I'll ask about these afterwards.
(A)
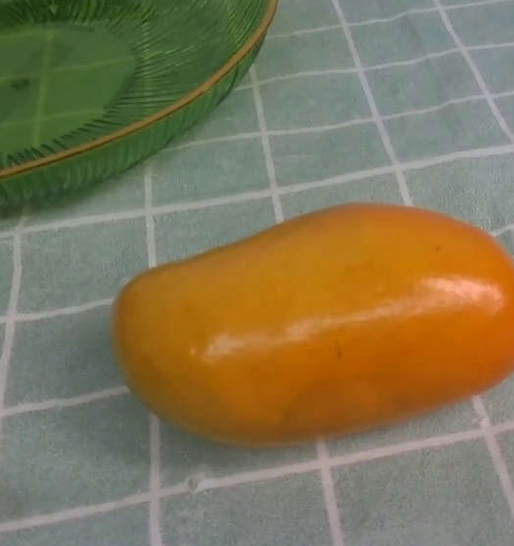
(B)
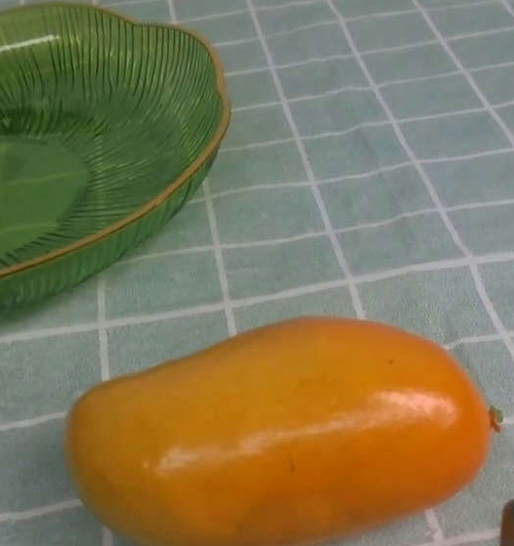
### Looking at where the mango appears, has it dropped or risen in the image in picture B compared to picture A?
dropped

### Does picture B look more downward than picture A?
no

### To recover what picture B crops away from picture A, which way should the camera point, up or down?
down

